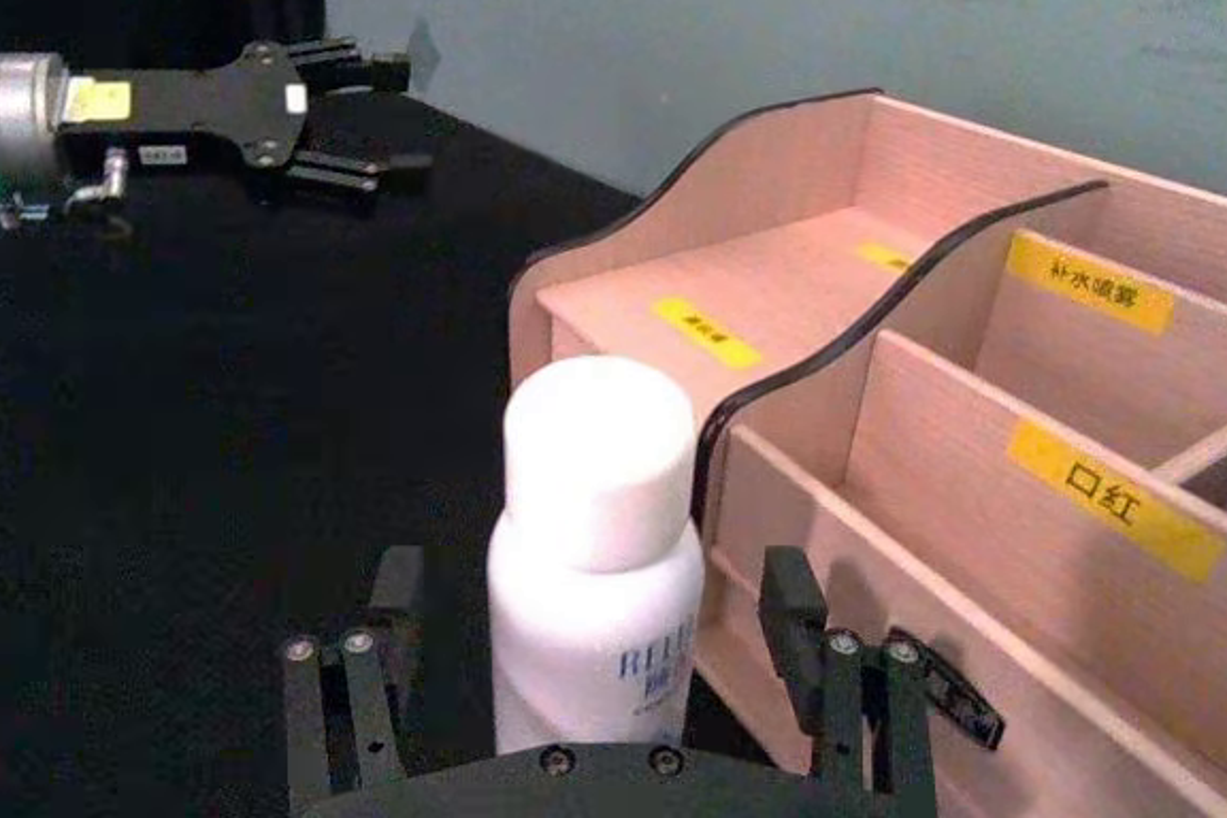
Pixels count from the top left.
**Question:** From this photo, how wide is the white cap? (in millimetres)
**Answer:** 33

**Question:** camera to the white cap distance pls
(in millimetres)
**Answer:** 146

